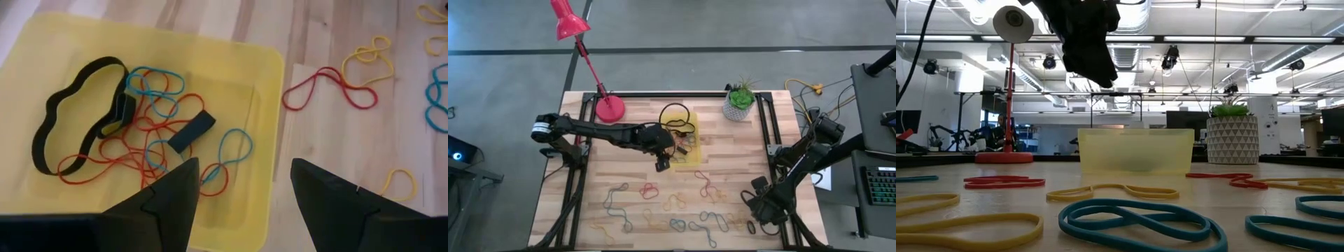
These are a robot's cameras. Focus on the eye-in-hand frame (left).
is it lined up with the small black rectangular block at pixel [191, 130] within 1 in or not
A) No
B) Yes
A

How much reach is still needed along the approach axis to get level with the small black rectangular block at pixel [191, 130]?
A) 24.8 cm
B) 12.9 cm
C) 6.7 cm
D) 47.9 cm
B

